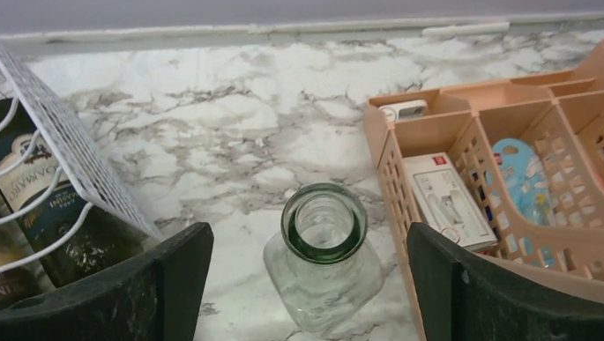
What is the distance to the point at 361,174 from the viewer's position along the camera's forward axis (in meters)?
0.418

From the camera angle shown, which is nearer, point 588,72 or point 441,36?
point 588,72

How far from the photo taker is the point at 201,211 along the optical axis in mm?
407

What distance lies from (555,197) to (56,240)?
0.452m

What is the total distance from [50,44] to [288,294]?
44.7cm

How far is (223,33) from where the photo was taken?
51.3 centimetres

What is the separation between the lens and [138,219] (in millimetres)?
357

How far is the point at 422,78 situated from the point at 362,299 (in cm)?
27.7

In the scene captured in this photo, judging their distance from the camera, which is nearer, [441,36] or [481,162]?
[481,162]

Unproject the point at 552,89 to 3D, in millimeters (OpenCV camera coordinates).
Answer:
(263, -85, 386)

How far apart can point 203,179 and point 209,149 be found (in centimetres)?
3.7

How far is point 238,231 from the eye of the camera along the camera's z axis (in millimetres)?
396

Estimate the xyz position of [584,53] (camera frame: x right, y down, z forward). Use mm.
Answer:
(368, -153, 478)

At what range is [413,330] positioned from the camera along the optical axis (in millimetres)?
347

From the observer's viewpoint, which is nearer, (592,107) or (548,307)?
(548,307)

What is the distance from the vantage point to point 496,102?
16.02 inches

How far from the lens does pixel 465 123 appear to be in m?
0.357

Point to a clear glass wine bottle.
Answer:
[324,256]
